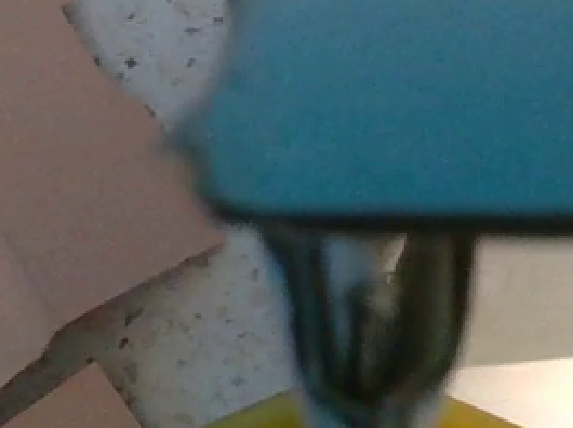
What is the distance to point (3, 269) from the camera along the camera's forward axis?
0.139m

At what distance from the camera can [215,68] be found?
0.574 feet

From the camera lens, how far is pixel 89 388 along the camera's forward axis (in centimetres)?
14.9

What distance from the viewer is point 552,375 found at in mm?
150

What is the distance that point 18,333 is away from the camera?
13.7 centimetres

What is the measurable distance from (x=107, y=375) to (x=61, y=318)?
24 mm

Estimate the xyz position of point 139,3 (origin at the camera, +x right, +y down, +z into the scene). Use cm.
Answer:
(-3.2, -4.6, 18.3)

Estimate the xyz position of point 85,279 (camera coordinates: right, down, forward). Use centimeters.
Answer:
(-3.3, 1.0, 14.4)

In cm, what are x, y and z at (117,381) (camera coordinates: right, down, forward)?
(-3.0, 3.0, 15.8)

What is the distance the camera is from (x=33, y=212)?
0.146 meters

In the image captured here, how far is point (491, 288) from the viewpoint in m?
0.156

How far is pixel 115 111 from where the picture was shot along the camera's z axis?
16.7 cm

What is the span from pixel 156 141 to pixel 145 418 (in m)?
0.052

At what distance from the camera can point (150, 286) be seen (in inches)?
6.41
